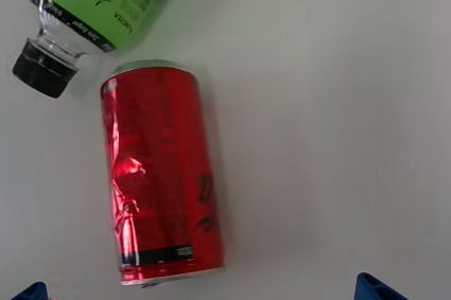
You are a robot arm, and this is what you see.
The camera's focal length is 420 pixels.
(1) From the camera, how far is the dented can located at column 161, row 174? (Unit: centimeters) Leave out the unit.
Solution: 19.0
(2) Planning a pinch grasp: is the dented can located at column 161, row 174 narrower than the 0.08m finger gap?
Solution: Yes.
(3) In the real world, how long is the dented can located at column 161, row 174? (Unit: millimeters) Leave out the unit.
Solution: 98
